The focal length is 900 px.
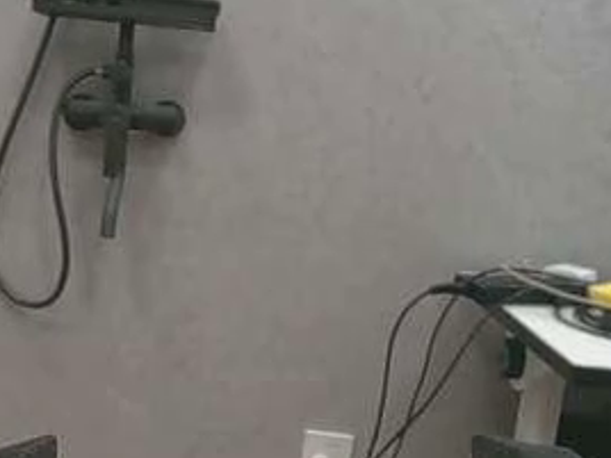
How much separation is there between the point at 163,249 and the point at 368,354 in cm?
39.4

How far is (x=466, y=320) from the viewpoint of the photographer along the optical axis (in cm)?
154.3

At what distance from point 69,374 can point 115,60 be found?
0.540 m

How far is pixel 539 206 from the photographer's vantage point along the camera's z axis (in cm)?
154.2

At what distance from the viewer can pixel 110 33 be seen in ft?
4.645

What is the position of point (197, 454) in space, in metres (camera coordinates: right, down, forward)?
(-0.190, 0.395, 1.553)

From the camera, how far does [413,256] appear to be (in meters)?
1.535

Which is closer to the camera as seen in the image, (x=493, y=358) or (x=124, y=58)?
(x=124, y=58)

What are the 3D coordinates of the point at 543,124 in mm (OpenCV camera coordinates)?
(387, -171, 1520)

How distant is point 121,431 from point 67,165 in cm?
47.1

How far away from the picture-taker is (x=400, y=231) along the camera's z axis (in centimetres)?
152.5

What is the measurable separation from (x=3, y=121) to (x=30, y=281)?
26.9 centimetres

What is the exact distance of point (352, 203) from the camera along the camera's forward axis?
1.510m

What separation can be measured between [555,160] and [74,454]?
95.6cm

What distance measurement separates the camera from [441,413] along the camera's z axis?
1577mm

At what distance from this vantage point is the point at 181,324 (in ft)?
4.970

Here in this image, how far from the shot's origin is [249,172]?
1.485 metres

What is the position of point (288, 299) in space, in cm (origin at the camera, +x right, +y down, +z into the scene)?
(-3.1, 12.0, 152.6)

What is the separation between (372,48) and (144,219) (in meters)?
0.464
